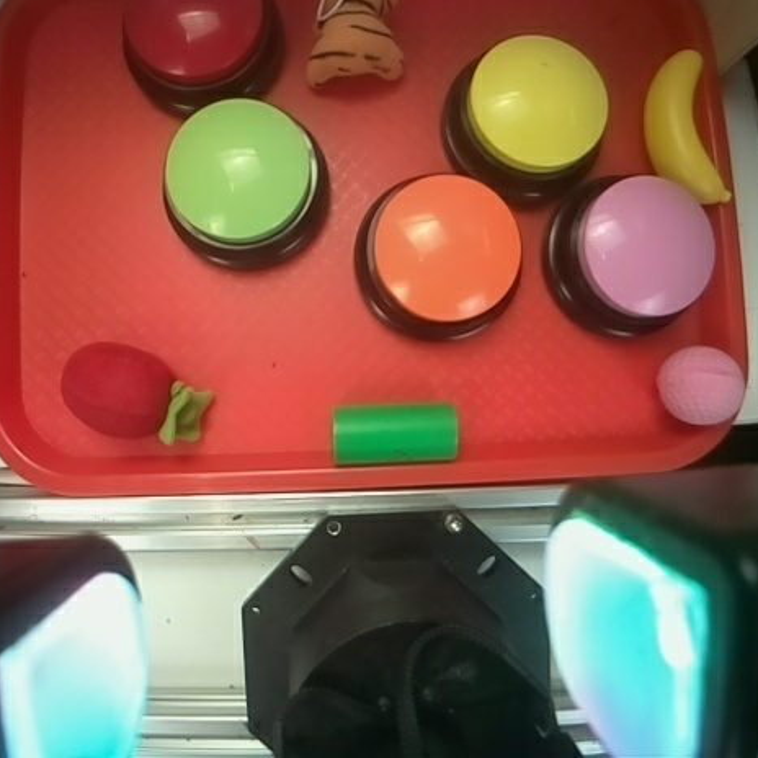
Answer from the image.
**Suppose two copies of the tray seen at (85, 263) slid sideways at the same speed in opposite directions. Which way, left or right, is the one that exits the photo last going?**
right

**Suppose the photo fades out column by column, beginning on the left. Is the tray seen at (85, 263) gone before the middle of the picture?**
yes

